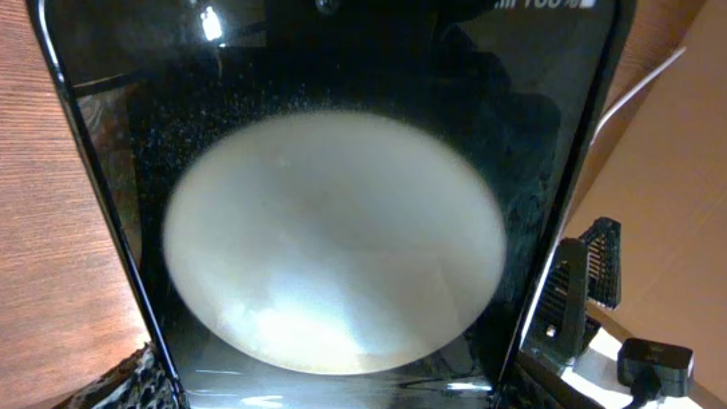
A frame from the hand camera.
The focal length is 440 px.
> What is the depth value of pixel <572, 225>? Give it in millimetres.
858 millimetres.
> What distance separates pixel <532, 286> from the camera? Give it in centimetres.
8.0 centimetres.
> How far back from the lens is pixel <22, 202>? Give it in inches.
8.8 inches.
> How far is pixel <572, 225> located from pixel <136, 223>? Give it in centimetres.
90.4 centimetres.
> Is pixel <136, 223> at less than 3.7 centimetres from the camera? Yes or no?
No.
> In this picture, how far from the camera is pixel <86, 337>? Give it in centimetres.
29.4 centimetres.
